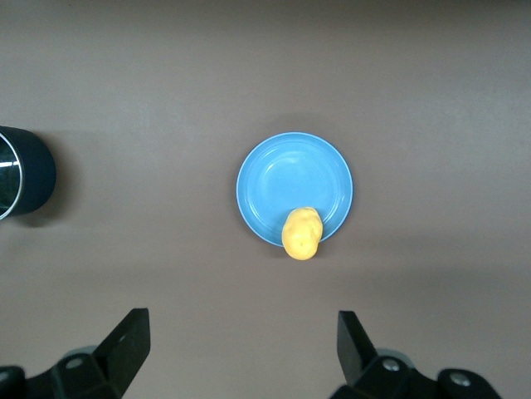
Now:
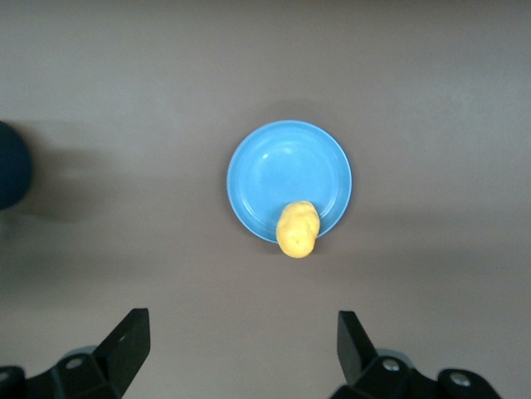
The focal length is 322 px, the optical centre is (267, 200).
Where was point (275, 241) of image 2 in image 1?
[280, 244]
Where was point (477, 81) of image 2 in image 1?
[469, 97]
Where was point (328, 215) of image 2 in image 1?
[330, 221]
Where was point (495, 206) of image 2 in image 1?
[489, 214]
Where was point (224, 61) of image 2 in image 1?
[235, 77]
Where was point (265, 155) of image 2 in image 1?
[272, 164]
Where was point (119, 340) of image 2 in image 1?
on the gripper
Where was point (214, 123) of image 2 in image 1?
[225, 134]
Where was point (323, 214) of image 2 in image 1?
[326, 220]
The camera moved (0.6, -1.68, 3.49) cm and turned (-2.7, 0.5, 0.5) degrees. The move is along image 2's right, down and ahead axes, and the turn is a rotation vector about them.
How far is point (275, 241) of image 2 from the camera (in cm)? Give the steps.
Same point in image 1: (280, 244)
Lens distortion: small
Without the rotation = (280, 244) rotated by (2.7, -0.5, -0.5) degrees = (277, 229)
Disparity in y = 229 - 241 = -12 px
Pixels from centre = 229 - 200 = 29 px
Depth = (focal length * move down - pixels from centre * move ahead) / disparity = (322 * (-1.68) - 29 * 3.49) / (-12) = (-540.96 - 101.21) / (-12) = -642.17 / (-12) = 53.5 cm
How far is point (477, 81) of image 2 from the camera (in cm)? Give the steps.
Same point in image 1: (469, 97)
Lens distortion: small
Without the rotation = (469, 97) rotated by (2.7, -0.5, -0.5) degrees = (467, 79)
Disparity in x = 467 - 477 = -10 px
Pixels from centre = 467 - 267 = 200 px
Depth = (focal length * move right - pixels from centre * move ahead) / disparity = (322 * 0.6 - 200 * 3.49) / (-10) = (193.2 - 698) / (-10) = -504.8 / (-10) = 50.5 cm
